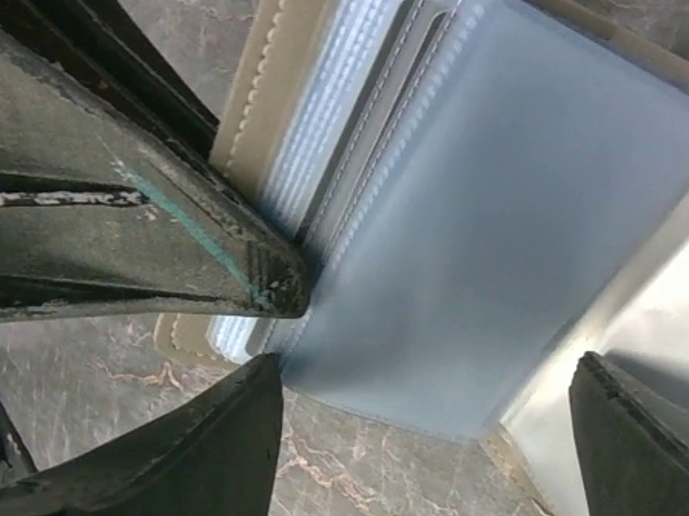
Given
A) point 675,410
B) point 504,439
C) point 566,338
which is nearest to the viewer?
point 675,410

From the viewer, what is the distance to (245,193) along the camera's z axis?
0.131m

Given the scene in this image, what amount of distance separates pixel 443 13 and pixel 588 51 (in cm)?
2.5

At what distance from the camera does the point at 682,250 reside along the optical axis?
123 mm

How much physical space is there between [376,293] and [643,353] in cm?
5.7

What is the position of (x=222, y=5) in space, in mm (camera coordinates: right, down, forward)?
(-46, -98, 272)

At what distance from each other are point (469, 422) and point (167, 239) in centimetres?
8.1

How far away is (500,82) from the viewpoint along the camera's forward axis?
110mm

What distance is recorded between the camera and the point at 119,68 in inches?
5.22

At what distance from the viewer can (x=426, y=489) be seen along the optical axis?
0.183m

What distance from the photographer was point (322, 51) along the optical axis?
11.5cm

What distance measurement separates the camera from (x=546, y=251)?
0.422ft

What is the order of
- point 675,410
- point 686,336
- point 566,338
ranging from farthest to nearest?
point 566,338
point 686,336
point 675,410

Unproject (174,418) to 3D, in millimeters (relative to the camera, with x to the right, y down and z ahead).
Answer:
(-26, 25, 107)

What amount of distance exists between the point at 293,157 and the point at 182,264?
3.0 cm

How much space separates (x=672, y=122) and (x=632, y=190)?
0.56 inches

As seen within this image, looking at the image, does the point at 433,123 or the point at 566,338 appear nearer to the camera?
the point at 433,123

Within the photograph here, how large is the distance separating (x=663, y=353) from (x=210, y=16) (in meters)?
0.222

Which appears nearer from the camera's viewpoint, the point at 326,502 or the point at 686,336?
the point at 686,336

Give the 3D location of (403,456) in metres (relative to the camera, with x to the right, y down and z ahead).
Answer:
(0.017, 0.058, 0.190)

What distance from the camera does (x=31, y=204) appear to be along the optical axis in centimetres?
13.0

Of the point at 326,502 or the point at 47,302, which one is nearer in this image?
the point at 47,302

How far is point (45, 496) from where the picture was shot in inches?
2.95
